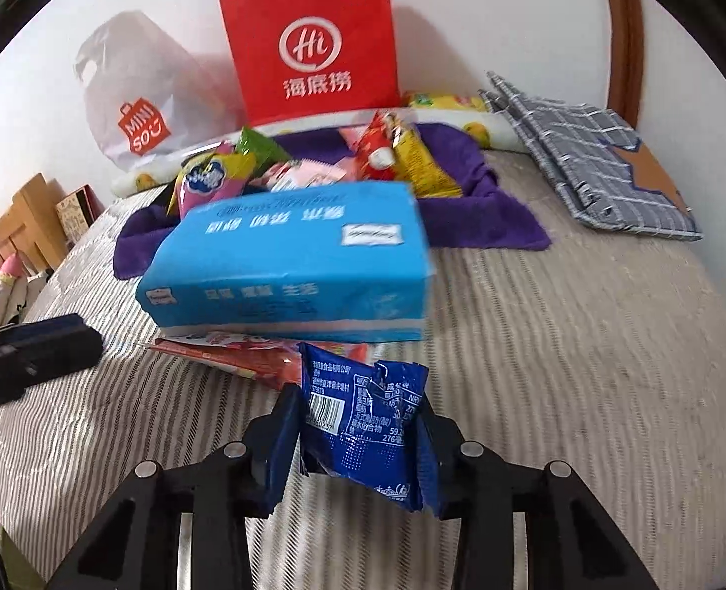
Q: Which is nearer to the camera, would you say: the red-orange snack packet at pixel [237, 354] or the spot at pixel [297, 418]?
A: The spot at pixel [297, 418] is closer to the camera.
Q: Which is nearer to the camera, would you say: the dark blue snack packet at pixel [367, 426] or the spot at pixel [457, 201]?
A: The dark blue snack packet at pixel [367, 426] is closer to the camera.
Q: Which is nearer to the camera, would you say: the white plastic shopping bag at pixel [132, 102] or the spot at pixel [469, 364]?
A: The spot at pixel [469, 364] is closer to the camera.
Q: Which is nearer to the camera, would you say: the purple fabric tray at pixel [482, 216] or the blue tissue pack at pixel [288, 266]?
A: The blue tissue pack is closer to the camera.
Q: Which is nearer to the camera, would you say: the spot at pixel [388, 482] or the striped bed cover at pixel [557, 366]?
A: The spot at pixel [388, 482] is closer to the camera.
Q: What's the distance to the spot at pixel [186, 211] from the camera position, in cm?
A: Depth: 22.5 cm.
